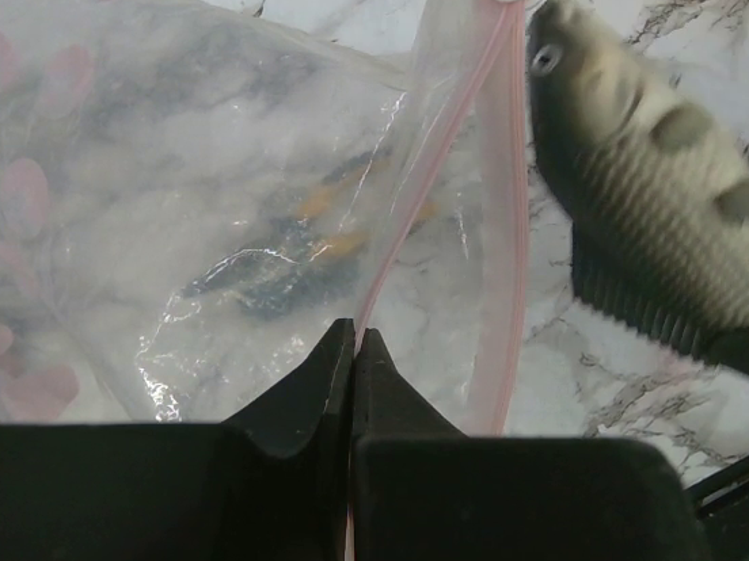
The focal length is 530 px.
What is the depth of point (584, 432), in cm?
37.2
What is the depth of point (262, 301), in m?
0.332
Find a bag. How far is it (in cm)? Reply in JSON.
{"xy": [185, 182], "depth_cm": 32.3}
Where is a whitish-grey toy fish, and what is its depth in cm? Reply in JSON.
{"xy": [685, 256], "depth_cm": 19.3}
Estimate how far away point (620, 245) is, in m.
0.207
